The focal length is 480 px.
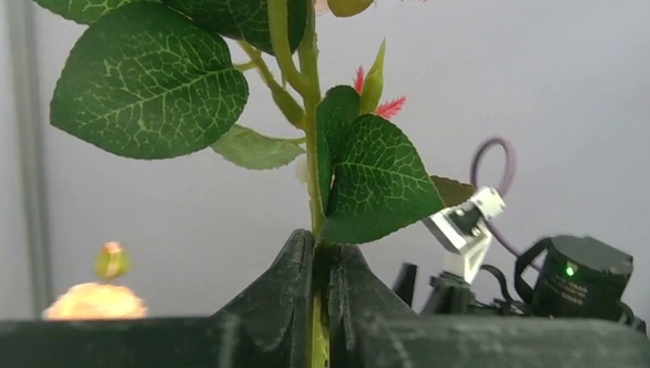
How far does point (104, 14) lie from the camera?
0.295 ft

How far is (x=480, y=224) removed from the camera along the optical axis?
0.370 m

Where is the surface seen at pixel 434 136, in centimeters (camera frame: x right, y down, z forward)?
(17.0, -7.3, 74.7)

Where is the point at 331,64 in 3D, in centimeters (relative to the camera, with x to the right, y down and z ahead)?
(0.9, -18.0, 72.3)

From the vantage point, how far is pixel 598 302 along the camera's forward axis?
0.333m

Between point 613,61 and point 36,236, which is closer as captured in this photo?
point 613,61

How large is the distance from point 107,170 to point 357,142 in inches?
30.46

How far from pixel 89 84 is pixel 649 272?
931mm

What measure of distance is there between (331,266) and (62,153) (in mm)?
823

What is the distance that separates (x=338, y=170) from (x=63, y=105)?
0.059 m

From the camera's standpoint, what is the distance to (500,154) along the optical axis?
74.8 centimetres

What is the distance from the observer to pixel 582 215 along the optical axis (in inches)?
30.27

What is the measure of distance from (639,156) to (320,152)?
2.601 feet

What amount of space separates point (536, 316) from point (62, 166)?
76.7cm

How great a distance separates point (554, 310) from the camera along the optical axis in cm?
34.6

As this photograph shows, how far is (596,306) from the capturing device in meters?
0.334

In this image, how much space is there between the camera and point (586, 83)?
705 millimetres

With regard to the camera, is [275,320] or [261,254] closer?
[275,320]

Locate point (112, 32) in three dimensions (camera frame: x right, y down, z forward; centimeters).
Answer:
(-4.0, -2.8, 9.0)

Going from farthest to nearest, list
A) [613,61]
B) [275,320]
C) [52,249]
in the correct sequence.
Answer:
1. [52,249]
2. [613,61]
3. [275,320]

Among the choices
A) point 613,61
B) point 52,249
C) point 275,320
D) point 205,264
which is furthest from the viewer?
point 52,249

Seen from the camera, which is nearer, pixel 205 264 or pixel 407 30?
pixel 407 30

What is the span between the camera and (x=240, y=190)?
0.748 m
